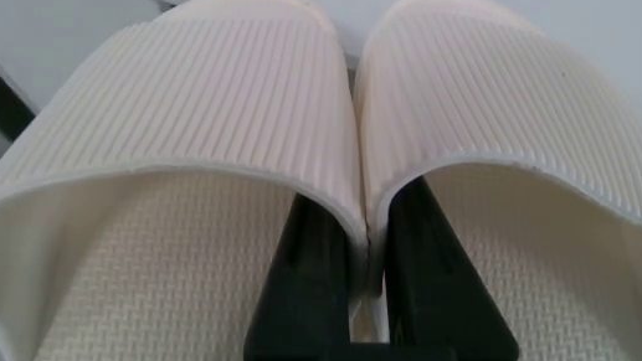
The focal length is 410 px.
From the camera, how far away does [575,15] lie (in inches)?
13.75

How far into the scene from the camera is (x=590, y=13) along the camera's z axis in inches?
13.84

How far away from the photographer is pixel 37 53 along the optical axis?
1.312 ft

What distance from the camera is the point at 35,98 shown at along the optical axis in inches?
18.60
